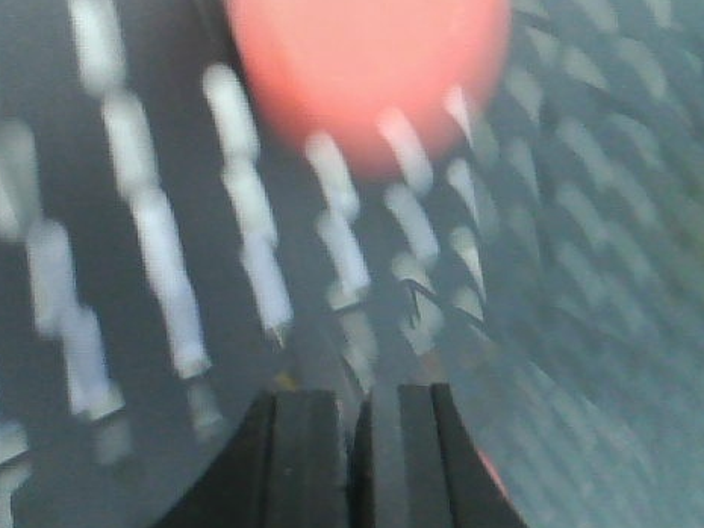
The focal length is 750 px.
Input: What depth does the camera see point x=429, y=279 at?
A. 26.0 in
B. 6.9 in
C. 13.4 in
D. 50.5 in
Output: B. 6.9 in
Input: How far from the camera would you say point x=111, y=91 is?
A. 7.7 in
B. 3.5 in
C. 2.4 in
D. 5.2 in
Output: D. 5.2 in
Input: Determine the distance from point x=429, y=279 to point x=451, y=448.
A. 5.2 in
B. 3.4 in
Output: B. 3.4 in
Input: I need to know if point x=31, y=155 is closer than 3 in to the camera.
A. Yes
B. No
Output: B. No
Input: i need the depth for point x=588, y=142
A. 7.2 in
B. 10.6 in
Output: A. 7.2 in
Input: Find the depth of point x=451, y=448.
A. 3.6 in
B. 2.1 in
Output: A. 3.6 in
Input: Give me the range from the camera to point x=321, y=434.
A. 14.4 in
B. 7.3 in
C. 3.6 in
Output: C. 3.6 in
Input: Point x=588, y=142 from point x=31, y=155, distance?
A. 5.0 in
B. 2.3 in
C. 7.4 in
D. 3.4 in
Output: A. 5.0 in
